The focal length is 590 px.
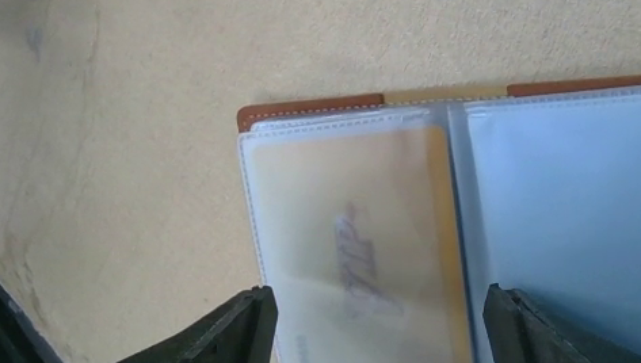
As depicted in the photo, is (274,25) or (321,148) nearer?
(321,148)

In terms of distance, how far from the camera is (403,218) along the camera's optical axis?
0.153 m

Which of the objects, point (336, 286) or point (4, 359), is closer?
point (336, 286)

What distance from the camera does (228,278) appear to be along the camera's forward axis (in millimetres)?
244

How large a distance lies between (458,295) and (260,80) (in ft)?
0.337

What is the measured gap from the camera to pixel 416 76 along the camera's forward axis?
0.165 meters

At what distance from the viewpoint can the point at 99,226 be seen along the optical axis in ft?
1.000

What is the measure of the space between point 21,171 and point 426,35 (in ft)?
0.901

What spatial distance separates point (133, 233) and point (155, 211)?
23 millimetres

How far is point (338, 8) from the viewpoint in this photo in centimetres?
17.8

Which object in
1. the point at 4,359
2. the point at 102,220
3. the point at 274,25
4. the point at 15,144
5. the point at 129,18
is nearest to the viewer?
the point at 274,25

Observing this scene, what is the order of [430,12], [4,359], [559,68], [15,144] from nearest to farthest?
[559,68], [430,12], [15,144], [4,359]

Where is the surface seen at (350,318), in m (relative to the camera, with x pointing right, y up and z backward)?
(0.009, -0.038, -0.166)

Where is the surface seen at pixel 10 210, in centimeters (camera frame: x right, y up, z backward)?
(-18.3, -1.7, -37.1)

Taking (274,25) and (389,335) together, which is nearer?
(389,335)

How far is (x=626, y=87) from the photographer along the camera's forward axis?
0.128 m

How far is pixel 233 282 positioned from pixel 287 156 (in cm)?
9.7

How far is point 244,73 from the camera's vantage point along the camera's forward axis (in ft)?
0.693

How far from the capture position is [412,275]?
0.155 meters

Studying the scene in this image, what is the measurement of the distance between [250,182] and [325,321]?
0.045 metres

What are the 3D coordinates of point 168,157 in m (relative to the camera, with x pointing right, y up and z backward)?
(-0.062, 0.010, -0.253)

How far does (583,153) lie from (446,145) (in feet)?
0.110

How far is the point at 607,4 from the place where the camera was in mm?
127
